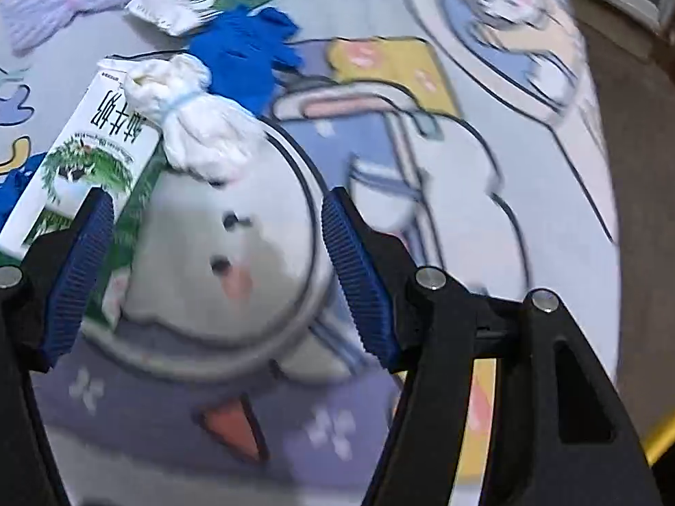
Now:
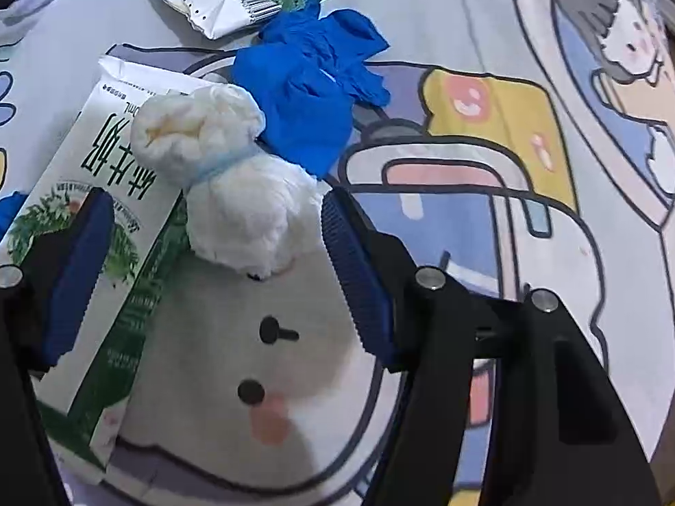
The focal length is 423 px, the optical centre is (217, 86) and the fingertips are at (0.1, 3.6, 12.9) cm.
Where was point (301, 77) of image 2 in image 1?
[232, 47]
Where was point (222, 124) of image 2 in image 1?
[181, 76]
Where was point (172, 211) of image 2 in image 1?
[155, 147]
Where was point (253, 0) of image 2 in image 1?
[202, 10]
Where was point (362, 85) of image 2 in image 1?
[280, 55]
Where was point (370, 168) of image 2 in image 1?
[291, 107]
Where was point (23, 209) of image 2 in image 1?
[47, 157]
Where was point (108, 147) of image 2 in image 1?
[108, 111]
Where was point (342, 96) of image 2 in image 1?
[264, 60]
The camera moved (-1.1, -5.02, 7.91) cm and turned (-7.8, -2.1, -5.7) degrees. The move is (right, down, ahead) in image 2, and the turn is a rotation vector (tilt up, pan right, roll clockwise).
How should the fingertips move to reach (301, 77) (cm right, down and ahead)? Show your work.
Match in image 1: (232, 47)
Lens distortion: small
With the camera's turn undone = (232, 47) rotated by (7.8, 2.1, 5.7) degrees = (255, -10)
Shift in y = -10 − 77 = -87 px
Pixels from centre = -10 − 86 = -96 px
Depth = (focal length × move down − pixels from centre × move ahead) ÷ shift = (423 × (-5.02) − (-96) × 7.91) ÷ (-87) = (-2123.46 − (-759.36)) ÷ (-87) = -1364.1 ÷ (-87) = 15.7 cm
Right of the camera = (x − centre x) × depth ÷ focal length = (301 − 217) × 15.7 ÷ 423 = 3.1 cm
Down from the camera = (y − centre y) × depth ÷ focal length = (77 − 86) × 15.7 ÷ 423 = -0.3 cm
Offset = (right, down, depth) − fingertips = (3.1, -0.3, 15.7) − (0.1, 3.6, 12.9) = (3.0, -3.9, 2.8) cm
Between the fingers? no
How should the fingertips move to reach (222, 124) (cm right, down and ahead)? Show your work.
Match in image 1: (181, 76)
Lens distortion: small
With the camera's turn undone = (181, 76) rotated by (7.8, 2.1, 5.7) degrees = (200, 15)
Shift in y = 15 − 124 = -109 px
Pixels from centre = 15 − 86 = -71 px
Depth = (focal length × move down − pixels from centre × move ahead) ÷ shift = (423 × (-5.02) − (-71) × 7.91) ÷ (-109) = (-2123.46 − (-561.61)) ÷ (-109) = -1561.85 ÷ (-109) = 14.3 cm
Right of the camera = (x − centre x) × depth ÷ focal length = (222 − 217) × 14.3 ÷ 423 = 0.2 cm
Down from the camera = (y − centre y) × depth ÷ focal length = (124 − 86) × 14.3 ÷ 423 = 1.3 cm
Offset = (right, down, depth) − fingertips = (0.2, 1.3, 14.3) − (0.1, 3.6, 12.9) = (0.1, -2.3, 1.4) cm
Between the fingers? no
